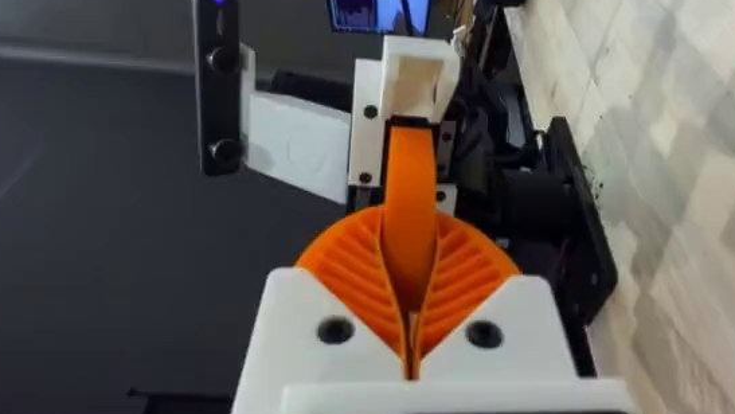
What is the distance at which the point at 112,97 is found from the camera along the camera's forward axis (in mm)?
3299

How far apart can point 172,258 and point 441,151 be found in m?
2.34

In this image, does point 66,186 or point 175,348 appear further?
point 66,186

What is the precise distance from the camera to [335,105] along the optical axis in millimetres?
358

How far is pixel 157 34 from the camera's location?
337.1 cm

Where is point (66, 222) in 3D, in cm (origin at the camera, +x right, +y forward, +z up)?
(-150.4, 254.8, -7.6)

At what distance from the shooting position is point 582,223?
1.290 ft

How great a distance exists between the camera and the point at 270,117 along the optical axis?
0.33 m

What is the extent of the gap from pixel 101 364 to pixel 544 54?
208.8 cm

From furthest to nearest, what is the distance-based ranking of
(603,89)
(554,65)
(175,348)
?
(175,348) → (554,65) → (603,89)

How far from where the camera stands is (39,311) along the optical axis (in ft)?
7.20

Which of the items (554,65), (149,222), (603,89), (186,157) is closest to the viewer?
(603,89)

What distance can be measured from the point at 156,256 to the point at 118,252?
0.18 metres

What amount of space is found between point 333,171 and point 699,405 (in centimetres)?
24.2

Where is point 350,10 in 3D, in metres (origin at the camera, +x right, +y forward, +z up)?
(-0.055, 1.573, 0.635)

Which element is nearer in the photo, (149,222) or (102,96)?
(149,222)

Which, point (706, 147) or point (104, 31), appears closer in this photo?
point (706, 147)

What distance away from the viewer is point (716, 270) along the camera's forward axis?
0.804 feet

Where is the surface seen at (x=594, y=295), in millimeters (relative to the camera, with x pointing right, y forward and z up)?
(173, 366, -67)

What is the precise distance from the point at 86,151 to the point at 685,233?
3.23 meters

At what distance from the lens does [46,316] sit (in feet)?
7.15

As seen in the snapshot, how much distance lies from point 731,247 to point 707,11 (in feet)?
0.45

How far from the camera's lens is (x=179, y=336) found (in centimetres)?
210.7
